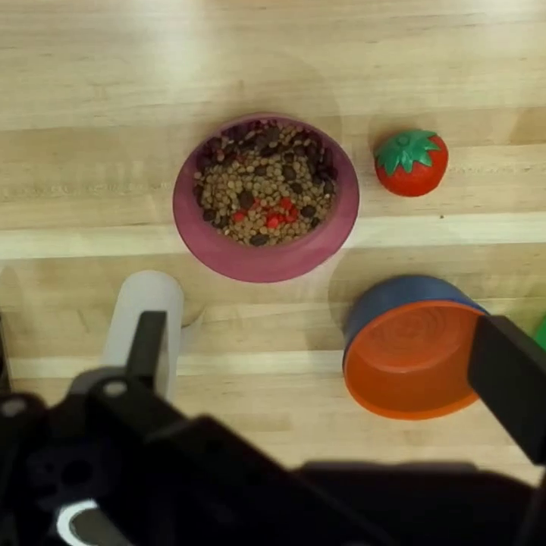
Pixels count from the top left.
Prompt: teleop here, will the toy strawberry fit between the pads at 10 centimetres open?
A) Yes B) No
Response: A

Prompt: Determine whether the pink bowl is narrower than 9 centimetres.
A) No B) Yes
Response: A

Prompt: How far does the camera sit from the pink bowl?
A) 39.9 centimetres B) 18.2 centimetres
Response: A

